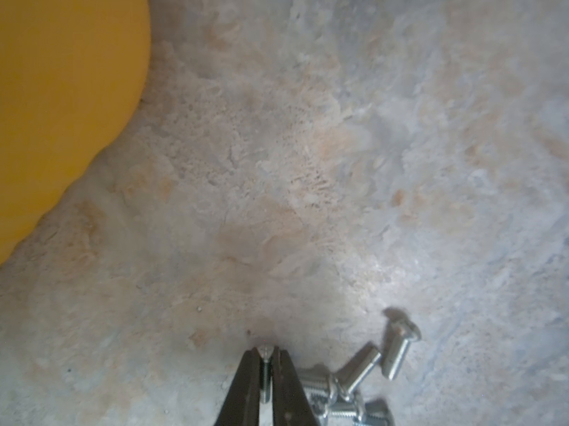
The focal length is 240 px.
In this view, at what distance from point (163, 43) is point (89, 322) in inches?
3.99

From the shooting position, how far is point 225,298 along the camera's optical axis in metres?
0.087

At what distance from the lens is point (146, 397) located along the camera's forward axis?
3.75 inches

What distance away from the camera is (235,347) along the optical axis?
0.090 metres

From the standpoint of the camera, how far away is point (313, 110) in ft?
0.254

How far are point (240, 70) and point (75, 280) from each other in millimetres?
95

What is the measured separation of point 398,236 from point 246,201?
0.175 ft

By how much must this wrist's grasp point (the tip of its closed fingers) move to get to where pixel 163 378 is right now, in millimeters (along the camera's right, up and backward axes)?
(-44, -10, -1)

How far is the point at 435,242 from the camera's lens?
84 millimetres

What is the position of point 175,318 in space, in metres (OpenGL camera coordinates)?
(-0.043, -0.039, -0.089)

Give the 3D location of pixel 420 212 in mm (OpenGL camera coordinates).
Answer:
(45, 0, -83)

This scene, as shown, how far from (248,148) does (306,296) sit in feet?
0.175

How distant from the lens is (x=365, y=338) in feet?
0.293

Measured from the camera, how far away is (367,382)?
0.302ft

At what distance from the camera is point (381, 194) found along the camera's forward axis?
82 mm

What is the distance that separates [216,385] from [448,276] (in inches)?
3.80

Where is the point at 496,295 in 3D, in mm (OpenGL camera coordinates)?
(73, -27, -87)

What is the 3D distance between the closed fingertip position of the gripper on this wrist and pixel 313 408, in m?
0.026

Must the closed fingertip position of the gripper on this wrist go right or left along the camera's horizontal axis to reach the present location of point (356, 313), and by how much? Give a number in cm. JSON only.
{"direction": "right", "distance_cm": 3.2}

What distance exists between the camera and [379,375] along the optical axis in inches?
3.61

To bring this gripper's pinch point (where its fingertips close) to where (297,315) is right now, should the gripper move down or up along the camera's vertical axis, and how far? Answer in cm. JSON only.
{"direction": "up", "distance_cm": 1.8}
